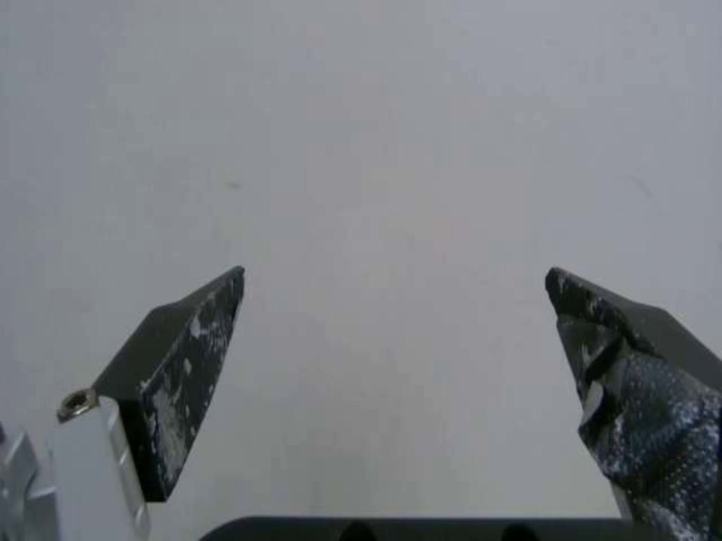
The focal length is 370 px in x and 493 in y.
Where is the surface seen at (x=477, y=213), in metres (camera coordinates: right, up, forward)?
(0.108, 0.044, 0.354)

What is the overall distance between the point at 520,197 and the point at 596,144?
3.21 inches

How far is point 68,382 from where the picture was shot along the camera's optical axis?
345mm

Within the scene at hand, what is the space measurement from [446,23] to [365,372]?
25.3 centimetres

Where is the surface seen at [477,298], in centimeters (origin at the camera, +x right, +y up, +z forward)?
(11.4, -1.8, 37.1)

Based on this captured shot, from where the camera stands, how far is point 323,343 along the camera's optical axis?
363 millimetres

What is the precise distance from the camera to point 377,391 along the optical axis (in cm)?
37.9

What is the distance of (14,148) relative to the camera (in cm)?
30.6

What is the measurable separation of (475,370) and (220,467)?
0.273 m

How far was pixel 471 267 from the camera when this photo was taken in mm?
364

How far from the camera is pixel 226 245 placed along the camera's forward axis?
337 mm

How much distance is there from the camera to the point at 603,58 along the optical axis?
338mm

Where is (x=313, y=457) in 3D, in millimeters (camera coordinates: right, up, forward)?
(-53, -144, 387)

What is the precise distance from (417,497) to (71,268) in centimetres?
38.2

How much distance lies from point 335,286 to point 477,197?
14.9cm

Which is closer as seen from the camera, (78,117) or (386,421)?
(78,117)

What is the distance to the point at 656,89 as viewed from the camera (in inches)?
13.69

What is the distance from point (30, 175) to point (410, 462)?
0.407m

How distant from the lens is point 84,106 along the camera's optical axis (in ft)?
1.003
